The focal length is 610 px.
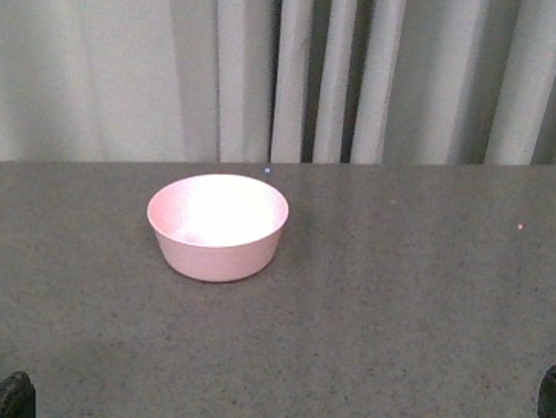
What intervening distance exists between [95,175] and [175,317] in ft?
0.869

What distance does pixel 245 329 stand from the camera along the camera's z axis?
17.68 inches

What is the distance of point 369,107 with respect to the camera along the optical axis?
66.8 centimetres

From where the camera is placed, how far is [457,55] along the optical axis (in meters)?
0.656

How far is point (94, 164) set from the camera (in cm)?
68.3

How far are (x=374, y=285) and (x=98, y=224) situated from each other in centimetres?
26.5

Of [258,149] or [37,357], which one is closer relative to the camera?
[37,357]

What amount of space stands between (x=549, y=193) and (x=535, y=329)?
0.239 meters

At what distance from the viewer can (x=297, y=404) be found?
0.387 metres

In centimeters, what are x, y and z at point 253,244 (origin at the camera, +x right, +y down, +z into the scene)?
(-2.0, 2.8, 47.8)

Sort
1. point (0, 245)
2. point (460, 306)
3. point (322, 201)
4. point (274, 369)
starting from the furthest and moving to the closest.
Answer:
point (322, 201)
point (0, 245)
point (460, 306)
point (274, 369)

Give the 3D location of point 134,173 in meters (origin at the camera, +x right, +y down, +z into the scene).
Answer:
(-0.159, -0.038, 0.667)

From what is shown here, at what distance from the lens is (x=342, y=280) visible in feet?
1.662

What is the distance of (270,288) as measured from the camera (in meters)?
0.494

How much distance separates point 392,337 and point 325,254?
115mm

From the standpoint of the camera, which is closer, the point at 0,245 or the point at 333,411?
the point at 333,411

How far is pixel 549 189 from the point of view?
668mm

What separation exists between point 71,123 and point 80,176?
0.079m

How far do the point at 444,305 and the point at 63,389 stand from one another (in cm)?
29.3

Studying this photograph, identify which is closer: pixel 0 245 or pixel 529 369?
pixel 529 369

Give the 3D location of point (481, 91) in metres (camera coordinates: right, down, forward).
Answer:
(0.226, -0.130, 0.705)

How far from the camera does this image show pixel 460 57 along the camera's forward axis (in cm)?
65.4

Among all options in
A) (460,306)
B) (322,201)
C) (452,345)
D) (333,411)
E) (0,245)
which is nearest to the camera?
(333,411)
